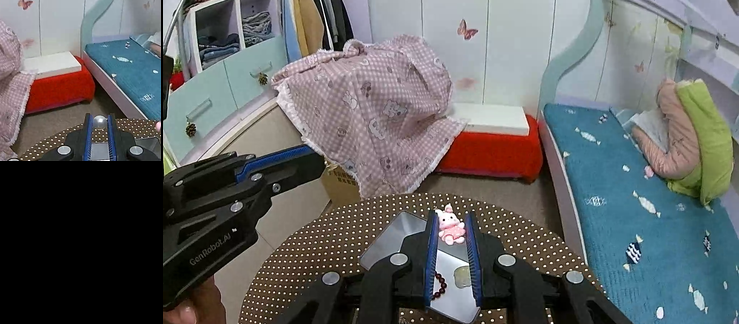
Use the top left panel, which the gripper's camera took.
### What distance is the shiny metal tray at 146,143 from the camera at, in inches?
The shiny metal tray at 146,143 sits about 10.6in away.

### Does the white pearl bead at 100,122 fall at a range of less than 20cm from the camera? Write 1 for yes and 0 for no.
1

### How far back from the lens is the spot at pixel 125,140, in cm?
It's 8.8cm away.

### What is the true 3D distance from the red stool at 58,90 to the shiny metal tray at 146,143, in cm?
It comes to 104.8cm.

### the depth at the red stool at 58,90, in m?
It's about 1.275m away.

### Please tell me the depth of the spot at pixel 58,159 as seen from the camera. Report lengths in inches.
Around 3.0in.

